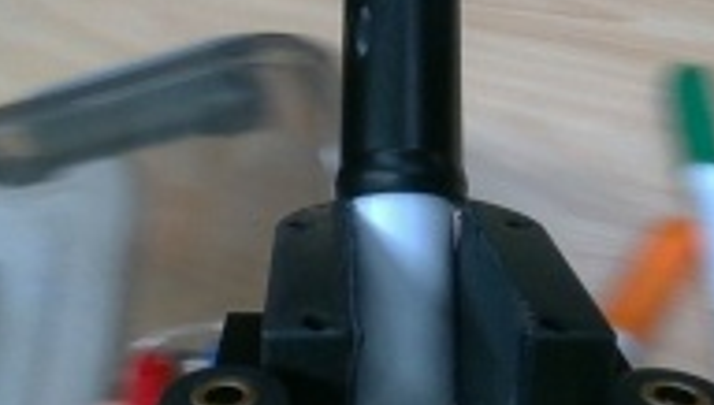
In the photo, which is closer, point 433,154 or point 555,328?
point 555,328

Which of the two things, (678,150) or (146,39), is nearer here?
(678,150)

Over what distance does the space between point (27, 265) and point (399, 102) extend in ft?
1.027

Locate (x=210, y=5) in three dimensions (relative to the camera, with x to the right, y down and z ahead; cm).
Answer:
(-7.7, -10.3, 42.5)

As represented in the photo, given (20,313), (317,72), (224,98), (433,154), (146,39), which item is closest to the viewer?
(433,154)

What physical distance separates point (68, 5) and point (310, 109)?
0.990 ft

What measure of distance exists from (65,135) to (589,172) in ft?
0.619

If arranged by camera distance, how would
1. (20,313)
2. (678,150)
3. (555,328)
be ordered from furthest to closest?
(20,313)
(678,150)
(555,328)

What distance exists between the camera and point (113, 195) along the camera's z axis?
0.379 m

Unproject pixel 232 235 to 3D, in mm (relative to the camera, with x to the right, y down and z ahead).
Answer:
(-54, 15, 347)

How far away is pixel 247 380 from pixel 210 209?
29.0 cm

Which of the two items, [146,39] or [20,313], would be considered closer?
[20,313]

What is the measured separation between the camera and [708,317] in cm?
27.0

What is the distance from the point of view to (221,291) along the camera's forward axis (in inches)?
13.15

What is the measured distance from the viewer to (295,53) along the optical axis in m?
0.210

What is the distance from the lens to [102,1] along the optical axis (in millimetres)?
458

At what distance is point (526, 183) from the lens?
31.6 centimetres

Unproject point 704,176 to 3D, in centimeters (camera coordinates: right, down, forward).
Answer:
(11.8, -0.9, 27.9)

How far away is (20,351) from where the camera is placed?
0.345m

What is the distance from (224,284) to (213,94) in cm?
12.8

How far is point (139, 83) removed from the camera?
0.226 metres

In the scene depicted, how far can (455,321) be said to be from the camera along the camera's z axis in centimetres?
9.8

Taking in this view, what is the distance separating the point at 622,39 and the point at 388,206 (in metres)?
0.267
